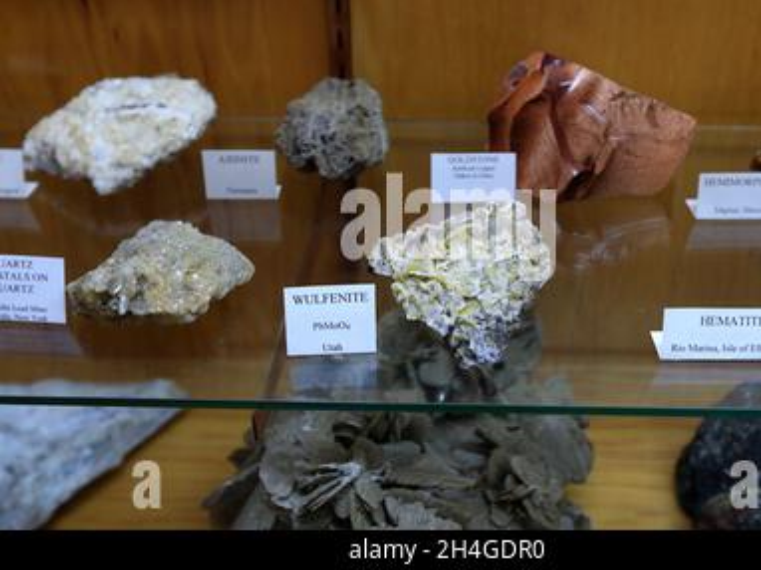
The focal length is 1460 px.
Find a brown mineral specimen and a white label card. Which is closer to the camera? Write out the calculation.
Brown mineral specimen: pixel (586, 132), depth ≈ 78.8 cm
White label card: pixel (730, 335), depth ≈ 66.9 cm
Comparison: 66.9 < 78.8
Answer: white label card
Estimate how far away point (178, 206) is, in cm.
79.9
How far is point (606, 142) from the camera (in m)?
0.791
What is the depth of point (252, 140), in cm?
83.7
